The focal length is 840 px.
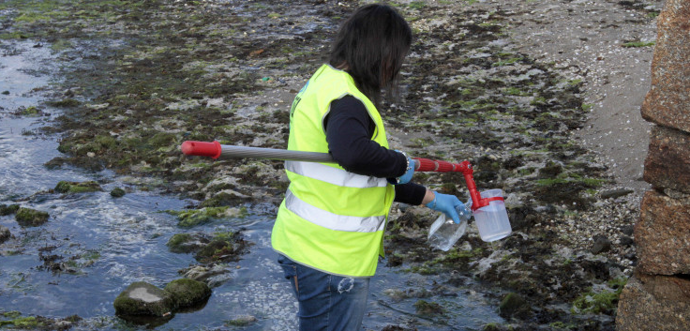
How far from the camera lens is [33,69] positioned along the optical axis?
12.0 m

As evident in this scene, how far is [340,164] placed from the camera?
338 cm

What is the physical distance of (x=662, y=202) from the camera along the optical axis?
376cm

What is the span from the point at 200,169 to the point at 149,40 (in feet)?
17.9

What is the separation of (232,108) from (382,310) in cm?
474

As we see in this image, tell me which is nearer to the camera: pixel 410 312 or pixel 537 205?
pixel 410 312

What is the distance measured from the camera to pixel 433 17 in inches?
489

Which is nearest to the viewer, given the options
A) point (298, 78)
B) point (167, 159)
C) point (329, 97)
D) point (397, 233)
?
point (329, 97)

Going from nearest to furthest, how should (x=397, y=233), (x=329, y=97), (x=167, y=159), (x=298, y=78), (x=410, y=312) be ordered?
(x=329, y=97)
(x=410, y=312)
(x=397, y=233)
(x=167, y=159)
(x=298, y=78)

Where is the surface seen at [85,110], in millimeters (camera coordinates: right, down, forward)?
(-3085, -660, 10153)

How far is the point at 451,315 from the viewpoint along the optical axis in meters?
5.47

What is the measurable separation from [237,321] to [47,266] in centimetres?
177

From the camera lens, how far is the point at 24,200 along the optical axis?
25.2ft

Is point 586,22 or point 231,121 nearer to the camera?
point 231,121

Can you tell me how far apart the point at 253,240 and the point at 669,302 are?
144 inches

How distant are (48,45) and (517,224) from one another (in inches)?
367

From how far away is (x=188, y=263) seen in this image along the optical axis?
647 centimetres

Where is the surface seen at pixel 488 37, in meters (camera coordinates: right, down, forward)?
(1.93, -1.72, 11.19)

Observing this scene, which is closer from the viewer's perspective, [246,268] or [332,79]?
[332,79]

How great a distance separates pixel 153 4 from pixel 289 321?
1118 cm

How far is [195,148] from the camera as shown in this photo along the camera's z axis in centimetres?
327

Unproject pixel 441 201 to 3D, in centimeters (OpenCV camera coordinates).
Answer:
(45, 17, 394)

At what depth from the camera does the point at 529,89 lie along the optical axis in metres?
9.37
